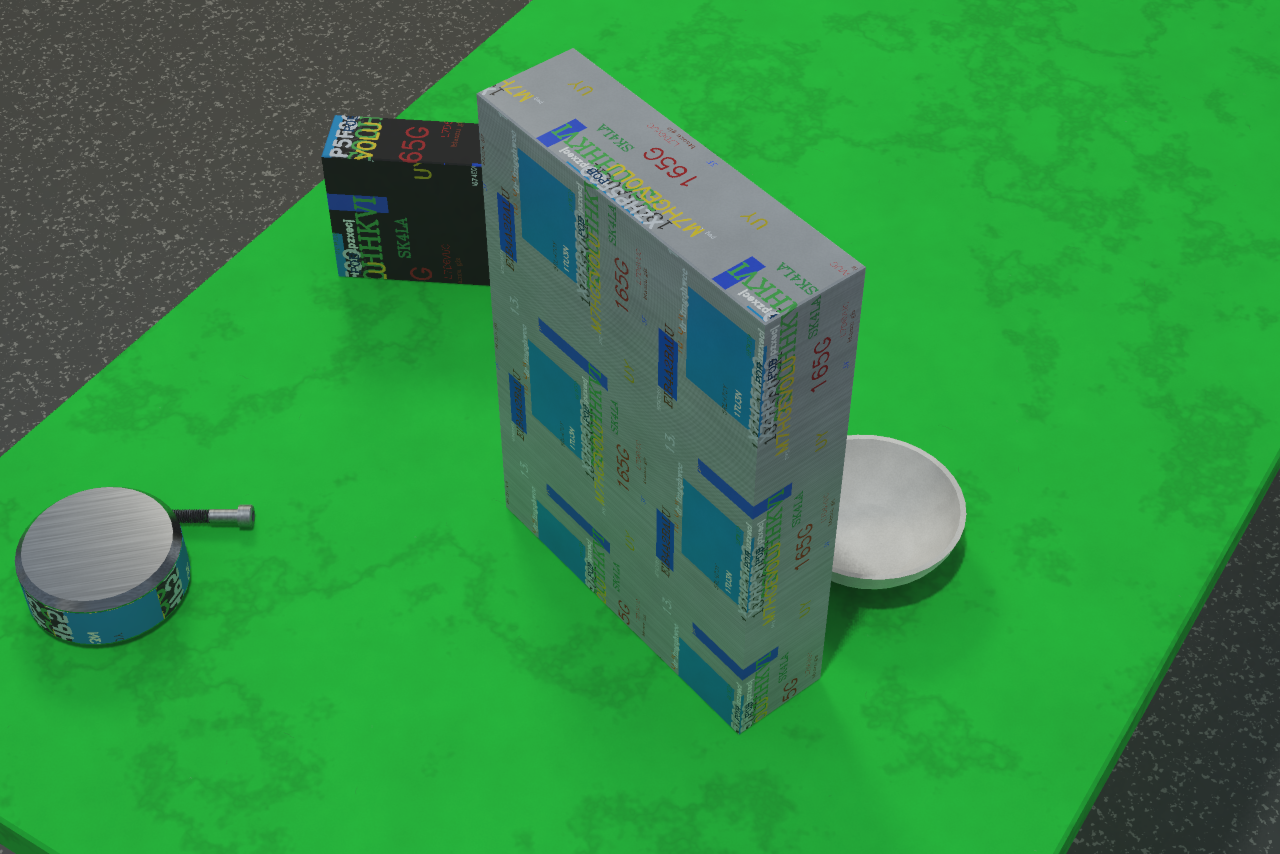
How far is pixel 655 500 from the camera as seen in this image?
0.93 meters

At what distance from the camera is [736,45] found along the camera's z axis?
138.4cm

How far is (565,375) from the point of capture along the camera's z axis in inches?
37.34

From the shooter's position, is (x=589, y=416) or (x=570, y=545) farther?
(x=570, y=545)

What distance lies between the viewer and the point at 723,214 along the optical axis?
827mm

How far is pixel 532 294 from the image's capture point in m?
0.94

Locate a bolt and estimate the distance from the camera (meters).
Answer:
[219, 516], 1.070 meters

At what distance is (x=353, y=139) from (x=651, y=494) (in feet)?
1.14

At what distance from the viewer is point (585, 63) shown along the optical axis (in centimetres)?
90.0

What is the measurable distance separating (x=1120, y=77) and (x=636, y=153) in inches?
24.19

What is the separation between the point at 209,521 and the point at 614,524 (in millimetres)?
237

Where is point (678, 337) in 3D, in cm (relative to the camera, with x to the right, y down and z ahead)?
(1.6, -3.8, 84.2)

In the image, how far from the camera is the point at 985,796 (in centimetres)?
95.9

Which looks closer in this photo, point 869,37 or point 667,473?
point 667,473

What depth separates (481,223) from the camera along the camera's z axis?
46.25 inches

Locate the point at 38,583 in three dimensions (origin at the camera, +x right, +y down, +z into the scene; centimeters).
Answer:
(-30.4, 7.9, 100.5)

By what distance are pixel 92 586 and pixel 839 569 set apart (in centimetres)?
37.9

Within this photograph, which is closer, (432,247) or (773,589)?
(773,589)

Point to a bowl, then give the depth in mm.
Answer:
(894, 514), 1079 mm
